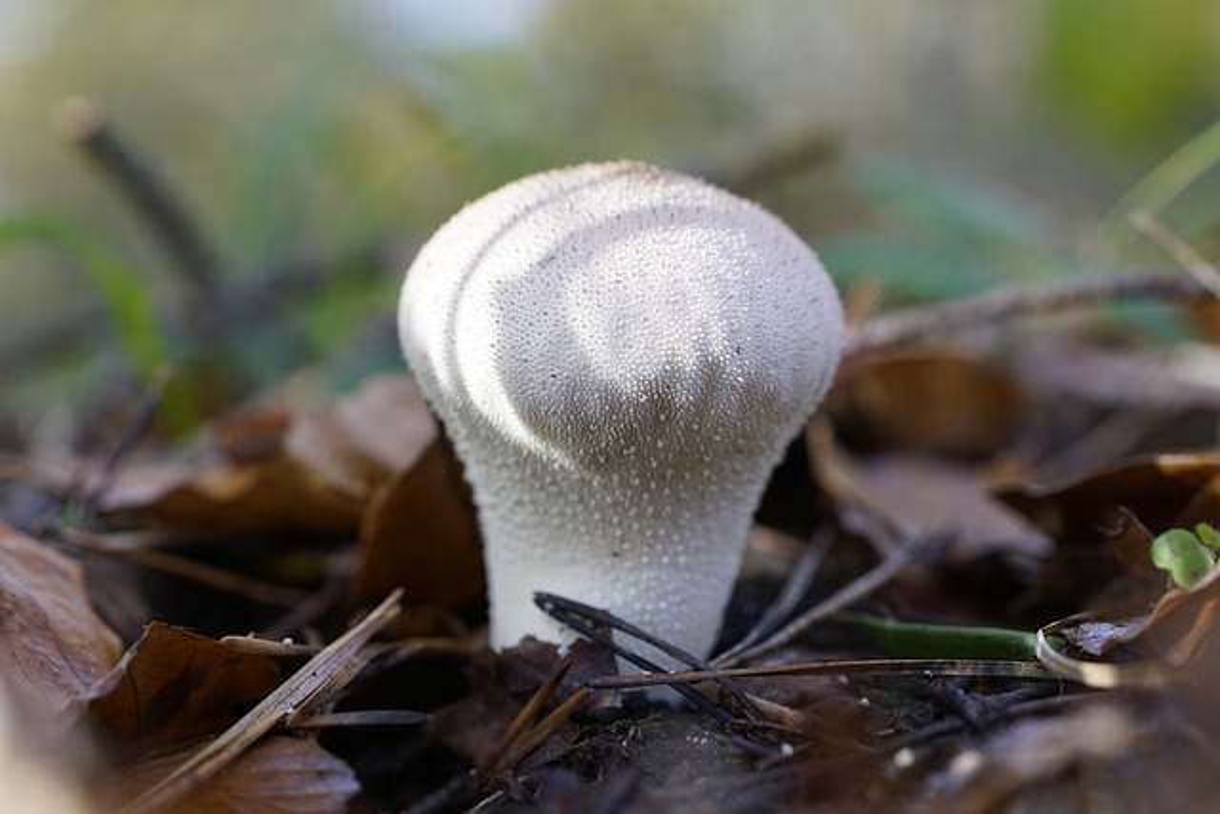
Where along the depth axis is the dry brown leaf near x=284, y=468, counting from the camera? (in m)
about 0.21 meters
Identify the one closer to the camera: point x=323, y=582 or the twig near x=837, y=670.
the twig near x=837, y=670
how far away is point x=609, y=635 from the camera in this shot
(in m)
about 0.18 meters
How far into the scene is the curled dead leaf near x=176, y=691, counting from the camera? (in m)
about 0.16 meters
